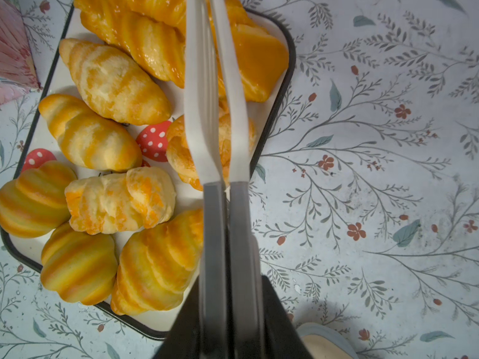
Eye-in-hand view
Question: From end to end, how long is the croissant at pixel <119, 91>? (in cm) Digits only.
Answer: 12.8

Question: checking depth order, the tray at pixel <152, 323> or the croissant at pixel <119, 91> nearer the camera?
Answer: croissant

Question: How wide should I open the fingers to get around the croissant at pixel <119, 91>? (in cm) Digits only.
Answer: 6.4

